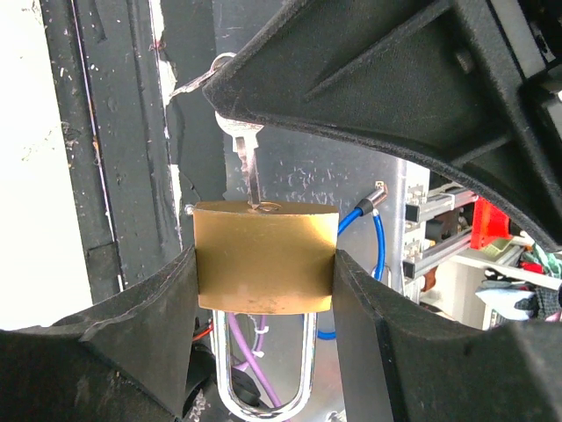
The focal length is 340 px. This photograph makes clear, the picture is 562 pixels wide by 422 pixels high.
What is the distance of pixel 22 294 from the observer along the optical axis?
0.927ft

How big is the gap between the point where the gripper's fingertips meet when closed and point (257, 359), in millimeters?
364

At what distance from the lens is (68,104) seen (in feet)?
0.934

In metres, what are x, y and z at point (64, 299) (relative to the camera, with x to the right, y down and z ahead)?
(-0.195, 0.075, 0.304)

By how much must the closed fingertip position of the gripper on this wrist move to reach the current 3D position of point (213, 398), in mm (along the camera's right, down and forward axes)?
(-52, 136, 139)

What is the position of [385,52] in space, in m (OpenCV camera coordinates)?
(0.028, -0.045, 0.094)

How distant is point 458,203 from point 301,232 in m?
0.712

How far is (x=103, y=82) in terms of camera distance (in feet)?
0.971

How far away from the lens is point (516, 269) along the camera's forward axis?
163.5cm

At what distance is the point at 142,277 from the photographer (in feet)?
1.142

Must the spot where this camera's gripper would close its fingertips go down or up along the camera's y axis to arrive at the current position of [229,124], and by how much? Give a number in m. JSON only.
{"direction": "up", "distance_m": 0.052}

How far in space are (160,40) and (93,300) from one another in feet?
0.827

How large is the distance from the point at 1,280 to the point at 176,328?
0.256 m

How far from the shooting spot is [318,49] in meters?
0.098

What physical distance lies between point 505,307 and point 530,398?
191.6cm

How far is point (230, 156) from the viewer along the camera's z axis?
386 mm

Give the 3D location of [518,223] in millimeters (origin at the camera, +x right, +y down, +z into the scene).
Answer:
(67, 2, 98)

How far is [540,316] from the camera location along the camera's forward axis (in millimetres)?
1503

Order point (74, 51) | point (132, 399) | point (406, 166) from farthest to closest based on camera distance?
1. point (406, 166)
2. point (74, 51)
3. point (132, 399)

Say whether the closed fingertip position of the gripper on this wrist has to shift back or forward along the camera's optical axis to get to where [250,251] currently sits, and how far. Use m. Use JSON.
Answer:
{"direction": "back", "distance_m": 0.019}

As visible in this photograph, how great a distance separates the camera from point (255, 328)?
455 mm

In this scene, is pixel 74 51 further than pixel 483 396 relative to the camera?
Yes

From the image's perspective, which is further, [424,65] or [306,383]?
[306,383]

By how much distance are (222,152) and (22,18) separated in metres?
0.194

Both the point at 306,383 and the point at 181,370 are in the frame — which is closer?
the point at 181,370

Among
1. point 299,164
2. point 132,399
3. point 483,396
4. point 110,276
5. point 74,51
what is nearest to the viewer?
point 483,396

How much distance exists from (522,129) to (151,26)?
326 millimetres
